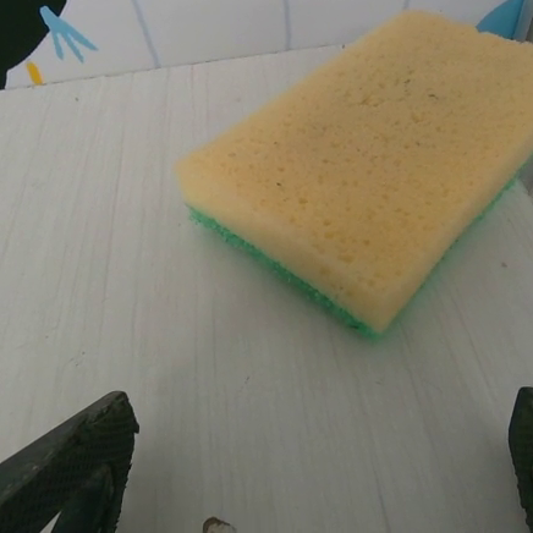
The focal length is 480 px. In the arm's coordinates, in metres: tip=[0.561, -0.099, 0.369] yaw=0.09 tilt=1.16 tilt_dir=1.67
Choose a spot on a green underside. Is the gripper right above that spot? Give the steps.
Green underside: at (284, 273)
Where the gripper would land: (324, 429)
Offset right in the picture ≈ -0.010 m
Offset up in the picture ≈ 0.038 m
Picture right, in the arm's axes = (cos(yaw), sin(yaw)) = (cos(0.09), sin(0.09)) = (0.996, 0.090)
Picture up, in the arm's axes = (-sin(yaw), cos(yaw)) = (-0.090, 0.996)
Move = offset right × picture right + offset up × picture up = -0.010 × (0.996, 0.090) + 0.038 × (-0.090, 0.996) = (-0.013, 0.037) m
New position = tip + move = (0.561, -0.099) + (-0.013, 0.037) = (0.548, -0.062) m
Length of the move = √((-0.013)² + 0.037²) = 0.039 m
Lined up (within 0.02 m)? 0.039 ≥ 0.02, so no
